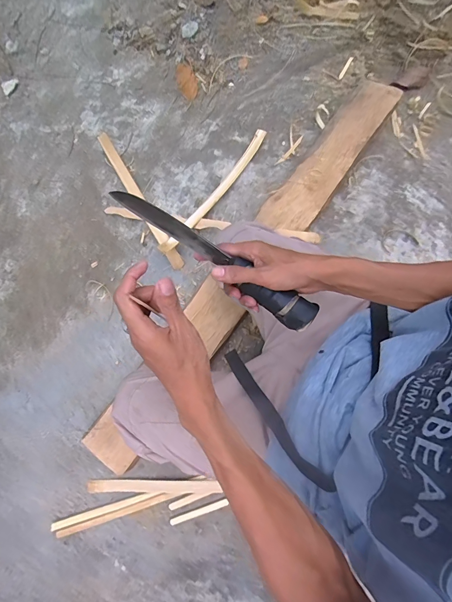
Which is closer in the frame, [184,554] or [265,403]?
[265,403]

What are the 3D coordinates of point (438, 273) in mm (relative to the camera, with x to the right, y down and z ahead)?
(239, -31, 383)

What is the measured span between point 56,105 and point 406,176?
95.5 cm

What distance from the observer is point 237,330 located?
0.795 meters

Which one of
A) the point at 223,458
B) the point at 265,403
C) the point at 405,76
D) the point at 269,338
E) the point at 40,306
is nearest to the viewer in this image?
the point at 223,458

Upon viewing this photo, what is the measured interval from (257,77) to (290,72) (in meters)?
0.092

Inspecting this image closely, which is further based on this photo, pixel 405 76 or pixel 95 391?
pixel 405 76

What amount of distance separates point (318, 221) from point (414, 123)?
381 mm

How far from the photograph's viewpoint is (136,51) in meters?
0.958

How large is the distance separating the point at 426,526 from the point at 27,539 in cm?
81.7

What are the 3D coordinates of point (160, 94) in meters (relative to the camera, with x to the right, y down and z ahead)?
(-0.181, -0.570, 0.938)

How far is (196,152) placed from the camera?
0.906 metres

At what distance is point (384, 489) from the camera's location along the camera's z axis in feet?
0.933

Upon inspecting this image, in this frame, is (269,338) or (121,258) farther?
(121,258)

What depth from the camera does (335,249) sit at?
0.847 meters

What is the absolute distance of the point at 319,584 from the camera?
0.979ft

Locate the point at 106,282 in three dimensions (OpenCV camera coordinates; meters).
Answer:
(-0.293, -0.046, 0.834)

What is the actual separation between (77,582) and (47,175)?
945 mm

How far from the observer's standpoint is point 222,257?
1.449ft

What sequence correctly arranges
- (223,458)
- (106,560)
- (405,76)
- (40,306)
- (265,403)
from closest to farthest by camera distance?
(223,458), (265,403), (106,560), (40,306), (405,76)

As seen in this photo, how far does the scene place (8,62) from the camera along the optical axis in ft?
3.109

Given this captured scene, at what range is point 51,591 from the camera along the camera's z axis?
69.6 centimetres

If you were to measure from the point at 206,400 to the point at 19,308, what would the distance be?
2.232ft
